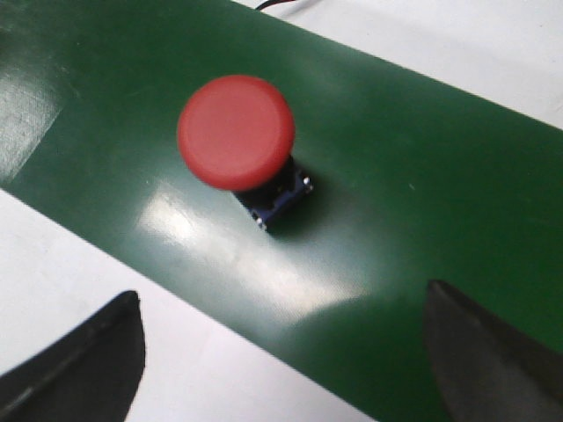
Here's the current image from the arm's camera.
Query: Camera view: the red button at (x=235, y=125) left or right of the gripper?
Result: For the red button at (x=235, y=125), it's left.
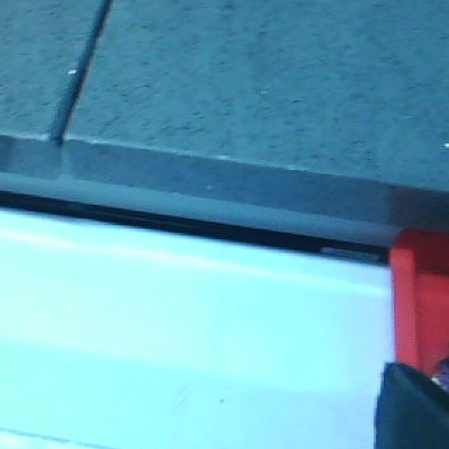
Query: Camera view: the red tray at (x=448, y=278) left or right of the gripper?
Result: For the red tray at (x=448, y=278), it's right.
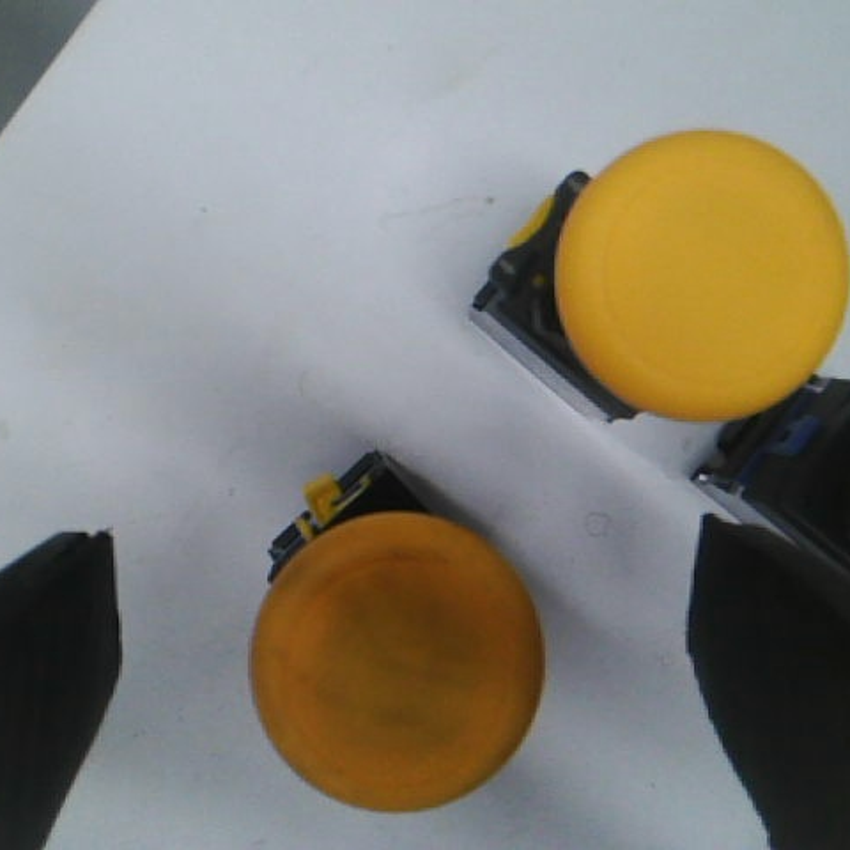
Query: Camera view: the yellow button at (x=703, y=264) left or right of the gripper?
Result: For the yellow button at (x=703, y=264), it's right.
